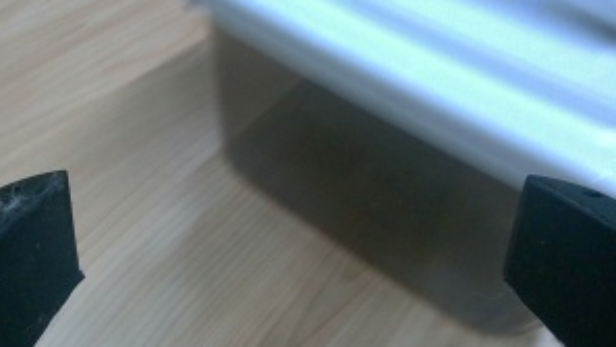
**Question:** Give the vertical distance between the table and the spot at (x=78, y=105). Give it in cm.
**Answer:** 0.0

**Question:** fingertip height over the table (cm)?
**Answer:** 13.3

